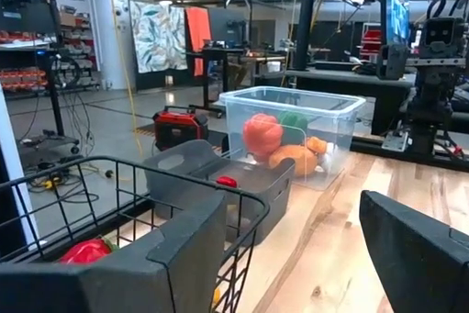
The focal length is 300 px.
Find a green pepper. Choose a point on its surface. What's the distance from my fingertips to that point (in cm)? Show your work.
Where the fingertips would meet: pixel (295, 202), depth ≈ 11.0 cm
Green pepper: pixel (293, 120), depth ≈ 50.9 cm
Ahead = object depth - fingertip depth = 50.9 - 11.0 = 39.9 cm
Right of the fingertips ≈ 3.3 cm
Down from the fingertips ≈ -7.0 cm
Straight-line distance = √(ahead² + right² + down²) = √(39.9² + 3.3² + (-7.0)²) = 40.6 cm
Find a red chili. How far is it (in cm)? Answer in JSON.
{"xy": [93, 249], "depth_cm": 26.3}
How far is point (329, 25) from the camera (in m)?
5.32
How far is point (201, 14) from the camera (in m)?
5.57
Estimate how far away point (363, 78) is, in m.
1.03
